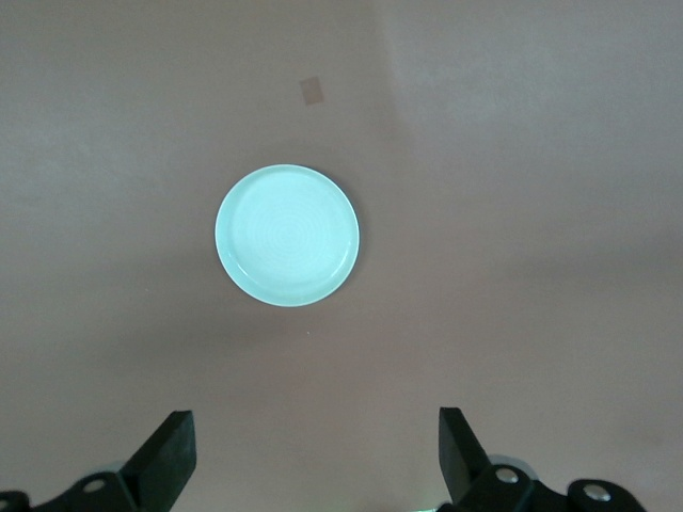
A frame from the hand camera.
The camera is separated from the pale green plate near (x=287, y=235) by 54.4 cm.
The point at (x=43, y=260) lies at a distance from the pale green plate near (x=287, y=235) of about 33.3 cm.
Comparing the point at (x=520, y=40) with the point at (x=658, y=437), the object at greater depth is the point at (x=658, y=437).
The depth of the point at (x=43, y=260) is 55.2 cm.
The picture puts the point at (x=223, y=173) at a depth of 52.8 cm.
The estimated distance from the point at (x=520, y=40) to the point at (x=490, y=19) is 4.4 cm.
